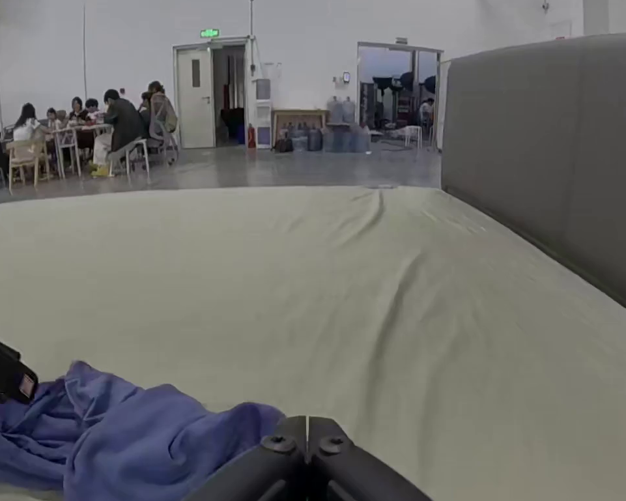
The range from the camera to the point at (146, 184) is 4.02 metres.
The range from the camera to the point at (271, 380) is 0.41 metres.
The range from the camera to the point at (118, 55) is 5.89 metres.
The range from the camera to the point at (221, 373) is 0.42 metres.
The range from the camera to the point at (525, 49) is 0.75 metres.
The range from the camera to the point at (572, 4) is 5.00 metres.
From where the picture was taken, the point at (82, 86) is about 6.00 metres away.
